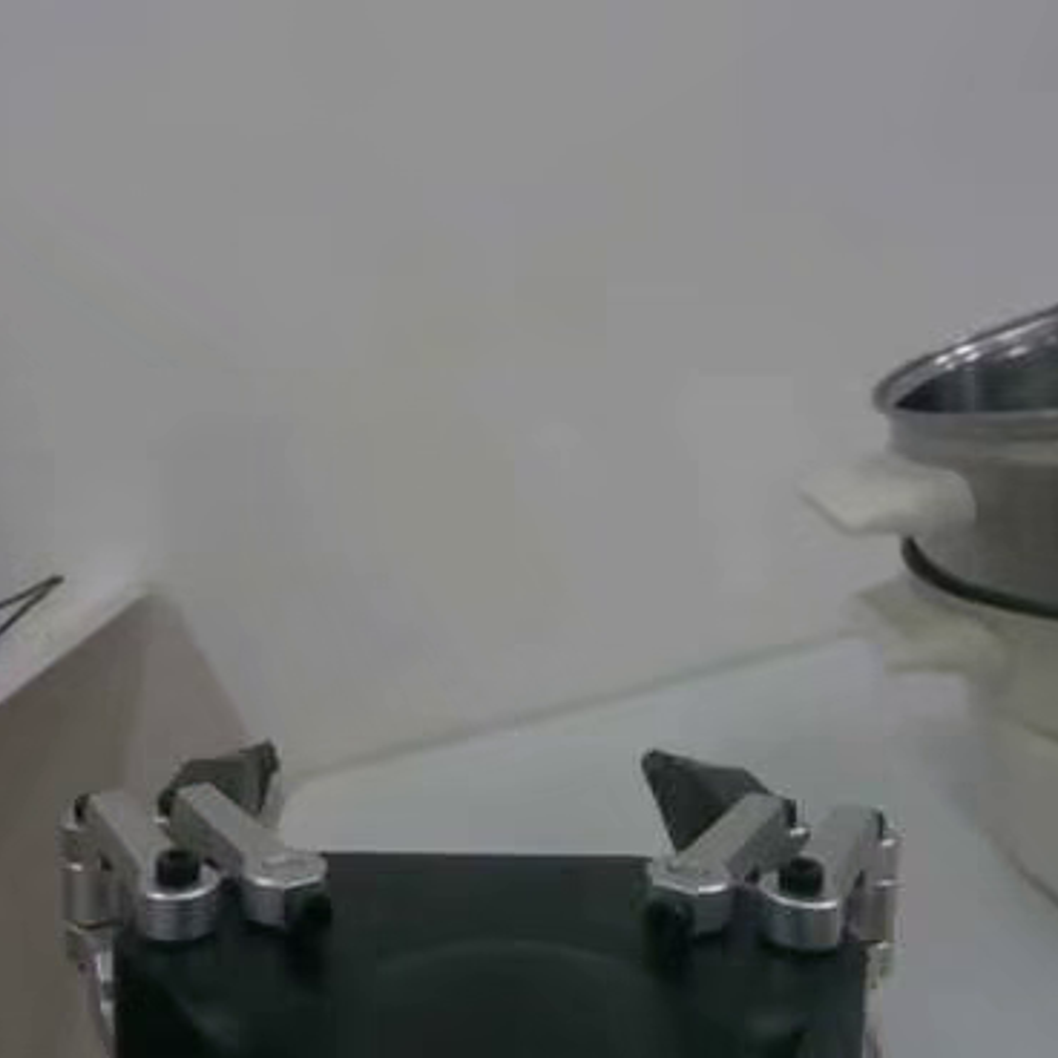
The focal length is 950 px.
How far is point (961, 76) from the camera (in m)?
0.612
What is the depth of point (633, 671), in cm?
73.4
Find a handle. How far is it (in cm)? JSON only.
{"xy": [878, 498], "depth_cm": 36.6}
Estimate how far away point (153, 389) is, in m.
0.734
